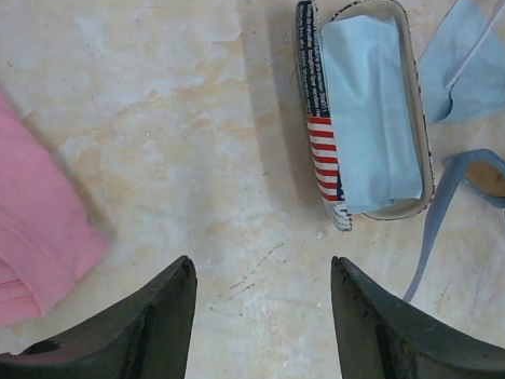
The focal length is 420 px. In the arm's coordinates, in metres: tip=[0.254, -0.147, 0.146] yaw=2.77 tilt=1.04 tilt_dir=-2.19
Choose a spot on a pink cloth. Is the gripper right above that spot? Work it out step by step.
Pink cloth: pixel (2, 238)
Where the gripper would land: (187, 267)
Offset right in the image ≈ -0.101 m
Offset up in the image ≈ 0.016 m
Image right, in the arm's axes = (cos(yaw), sin(yaw)) = (cos(2.77), sin(2.77)) = (-0.932, 0.363)
Image up, in the arm's axes = (-sin(yaw), cos(yaw)) = (-0.363, -0.932)
Move = offset right × image right + offset up × image up = -0.101 × (-0.932, 0.363) + 0.016 × (-0.363, -0.932) = (0.088, -0.052) m
Target = tip + move = (0.254, -0.147) + (0.088, -0.052) = (0.342, -0.199) m
Length of the move = √(0.088² + (-0.052)²) = 0.102 m
Lined up (within 0.02 m)? 0.102 ≥ 0.02, so no
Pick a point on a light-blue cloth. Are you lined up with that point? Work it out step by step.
Light-blue cloth: pixel (491, 83)
Where the gripper would land: (187, 267)
Offset right in the image ≈ 0.274 m
Offset up in the image ≈ 0.166 m
Image right, in the arm's axes = (cos(yaw), sin(yaw)) = (cos(2.77), sin(2.77)) = (-0.932, 0.363)
Image up, in the arm's axes = (-sin(yaw), cos(yaw)) = (-0.363, -0.932)
Move = offset right × image right + offset up × image up = 0.274 × (-0.932, 0.363) + 0.166 × (-0.363, -0.932) = (-0.316, -0.055) m
Target = tip + move = (0.254, -0.147) + (-0.316, -0.055) = (-0.062, -0.202) m
Length of the move = √((-0.316)² + (-0.055)²) = 0.321 m
Lined up (within 0.02 m)? 0.321 ≥ 0.02, so no
